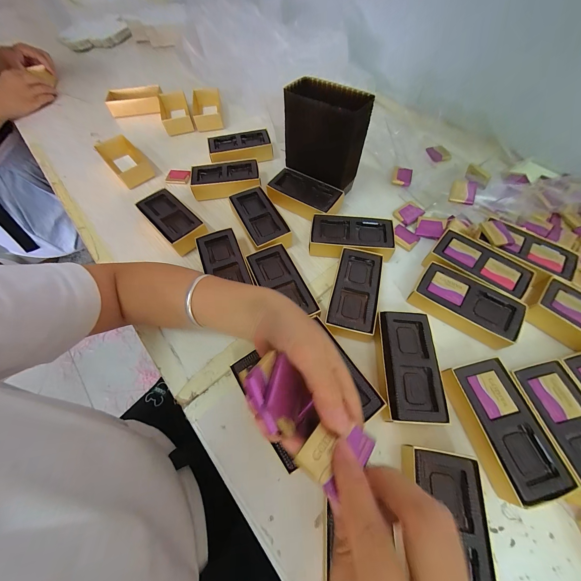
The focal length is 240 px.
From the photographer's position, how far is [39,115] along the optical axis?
599 mm

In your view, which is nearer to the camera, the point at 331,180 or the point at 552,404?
the point at 552,404

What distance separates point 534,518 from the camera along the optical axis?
0.22 m

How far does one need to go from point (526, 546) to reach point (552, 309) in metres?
0.23

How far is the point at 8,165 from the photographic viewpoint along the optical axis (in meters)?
0.62

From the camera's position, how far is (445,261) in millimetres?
316

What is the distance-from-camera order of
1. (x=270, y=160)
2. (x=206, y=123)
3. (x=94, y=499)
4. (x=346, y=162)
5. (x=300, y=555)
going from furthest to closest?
1. (x=206, y=123)
2. (x=270, y=160)
3. (x=346, y=162)
4. (x=300, y=555)
5. (x=94, y=499)

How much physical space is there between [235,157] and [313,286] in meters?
0.28

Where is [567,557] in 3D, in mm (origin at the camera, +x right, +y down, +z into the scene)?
(236, 227, 208)

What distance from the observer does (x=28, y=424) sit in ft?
0.56

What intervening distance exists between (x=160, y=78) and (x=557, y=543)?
3.832ft

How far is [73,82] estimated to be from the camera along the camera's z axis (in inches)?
29.88

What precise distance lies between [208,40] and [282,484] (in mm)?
821

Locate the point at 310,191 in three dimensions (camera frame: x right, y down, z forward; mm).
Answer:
(32, -157, 389)

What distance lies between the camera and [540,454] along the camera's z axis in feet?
0.72

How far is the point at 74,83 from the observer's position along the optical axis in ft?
2.47

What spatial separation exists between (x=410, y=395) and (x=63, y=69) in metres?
1.29

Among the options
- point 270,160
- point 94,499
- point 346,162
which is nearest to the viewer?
point 94,499

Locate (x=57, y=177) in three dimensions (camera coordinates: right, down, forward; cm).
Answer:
(-44.4, -21.6, 46.5)

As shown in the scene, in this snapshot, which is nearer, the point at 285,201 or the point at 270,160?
the point at 285,201

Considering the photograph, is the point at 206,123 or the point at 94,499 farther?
the point at 206,123

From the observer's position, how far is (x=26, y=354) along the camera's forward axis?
0.678 ft

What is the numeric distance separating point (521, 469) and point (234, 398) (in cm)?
27.4
